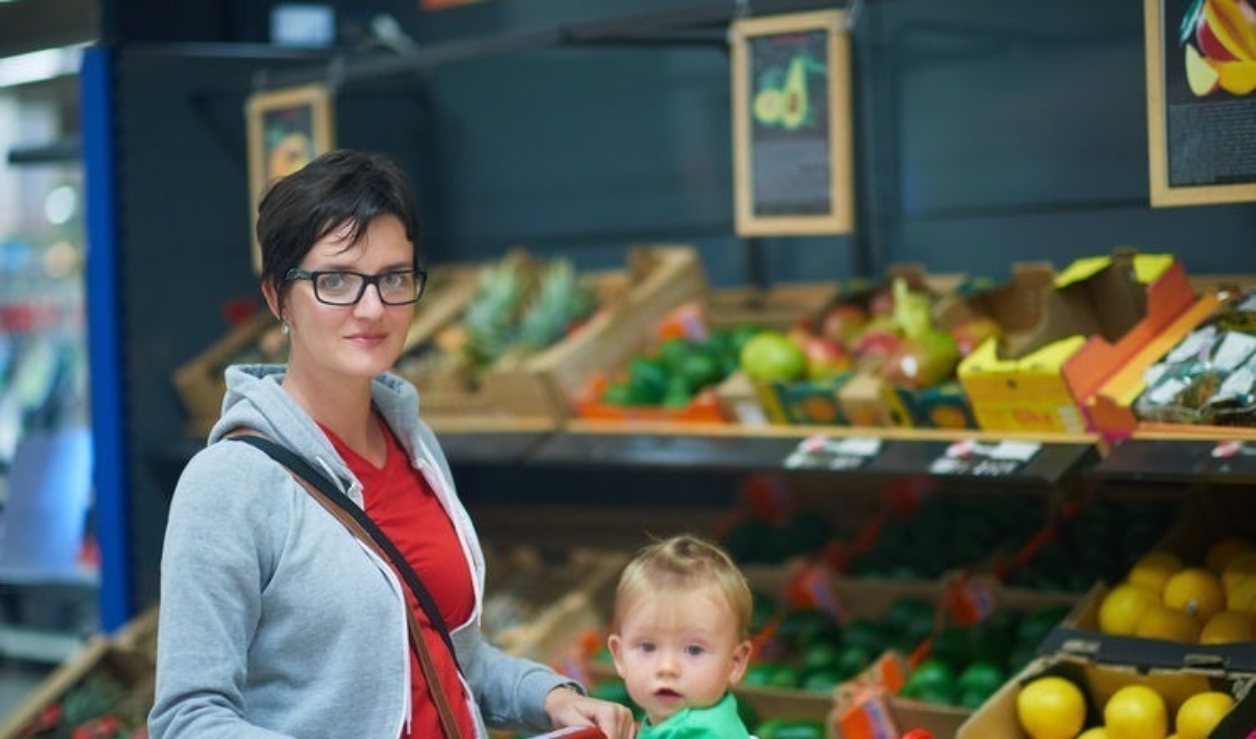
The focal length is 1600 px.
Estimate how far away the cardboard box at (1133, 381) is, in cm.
346.5
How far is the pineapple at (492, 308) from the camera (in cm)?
523.4
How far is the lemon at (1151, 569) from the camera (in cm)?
358.8
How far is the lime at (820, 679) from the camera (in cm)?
397.7
